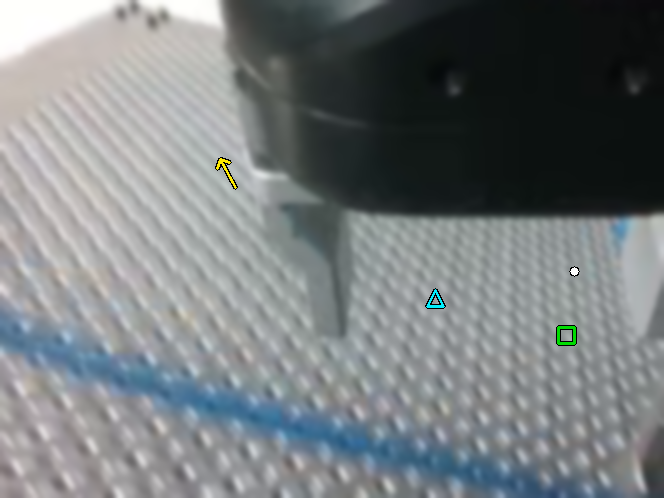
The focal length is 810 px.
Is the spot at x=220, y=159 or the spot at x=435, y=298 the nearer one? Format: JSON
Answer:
{"answer": "spot at x=435, y=298"}
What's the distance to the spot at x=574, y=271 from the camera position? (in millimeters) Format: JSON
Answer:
{"answer_mm": 542}
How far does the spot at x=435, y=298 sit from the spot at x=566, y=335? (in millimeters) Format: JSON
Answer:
{"answer_mm": 82}
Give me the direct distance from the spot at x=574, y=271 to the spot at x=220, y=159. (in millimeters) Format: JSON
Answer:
{"answer_mm": 259}
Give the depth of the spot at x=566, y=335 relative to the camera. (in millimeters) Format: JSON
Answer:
{"answer_mm": 473}
